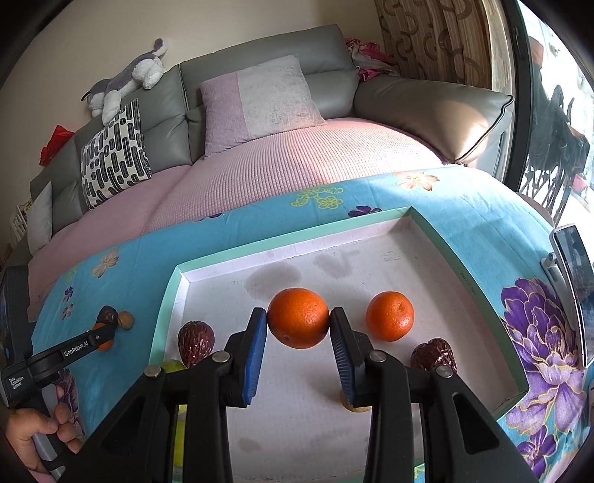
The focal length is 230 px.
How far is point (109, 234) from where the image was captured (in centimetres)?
47.3

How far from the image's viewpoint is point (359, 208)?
0.986ft

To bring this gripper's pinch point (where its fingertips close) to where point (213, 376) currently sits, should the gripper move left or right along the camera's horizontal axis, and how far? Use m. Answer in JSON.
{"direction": "left", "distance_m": 0.028}

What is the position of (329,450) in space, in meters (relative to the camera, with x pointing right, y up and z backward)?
(0.023, -0.137, -0.115)

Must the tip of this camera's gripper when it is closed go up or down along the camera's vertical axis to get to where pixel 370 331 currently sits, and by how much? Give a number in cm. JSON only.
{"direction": "down", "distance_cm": 2.3}

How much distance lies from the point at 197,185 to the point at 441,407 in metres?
0.567

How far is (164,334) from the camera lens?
0.193 m

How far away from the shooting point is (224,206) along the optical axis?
0.421 meters

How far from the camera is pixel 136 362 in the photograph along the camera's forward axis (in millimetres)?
192

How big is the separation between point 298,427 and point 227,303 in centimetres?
14.4

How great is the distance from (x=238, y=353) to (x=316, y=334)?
0.043m

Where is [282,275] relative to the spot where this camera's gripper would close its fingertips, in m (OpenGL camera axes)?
(-0.015, 0.015, -0.114)

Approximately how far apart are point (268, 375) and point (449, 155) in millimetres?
544

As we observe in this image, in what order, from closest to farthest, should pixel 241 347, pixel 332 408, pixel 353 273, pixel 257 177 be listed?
pixel 241 347 → pixel 332 408 → pixel 353 273 → pixel 257 177

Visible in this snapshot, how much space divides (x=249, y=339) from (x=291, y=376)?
0.100m

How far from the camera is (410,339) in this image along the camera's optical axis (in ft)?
0.531

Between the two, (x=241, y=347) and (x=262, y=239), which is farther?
(x=262, y=239)

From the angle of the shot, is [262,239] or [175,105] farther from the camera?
[175,105]

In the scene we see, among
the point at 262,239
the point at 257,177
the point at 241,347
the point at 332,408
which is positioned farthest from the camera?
the point at 257,177

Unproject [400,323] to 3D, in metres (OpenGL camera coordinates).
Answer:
(0.076, -0.049, -0.149)

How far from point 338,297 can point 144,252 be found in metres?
0.339

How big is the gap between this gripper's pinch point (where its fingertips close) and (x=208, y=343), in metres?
0.100

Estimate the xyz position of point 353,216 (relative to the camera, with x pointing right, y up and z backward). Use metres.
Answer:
(0.077, 0.052, -0.292)

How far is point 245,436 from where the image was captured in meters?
0.131

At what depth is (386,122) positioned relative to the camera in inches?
23.40

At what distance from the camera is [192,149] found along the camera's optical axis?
0.831 meters

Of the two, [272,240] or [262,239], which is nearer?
[272,240]
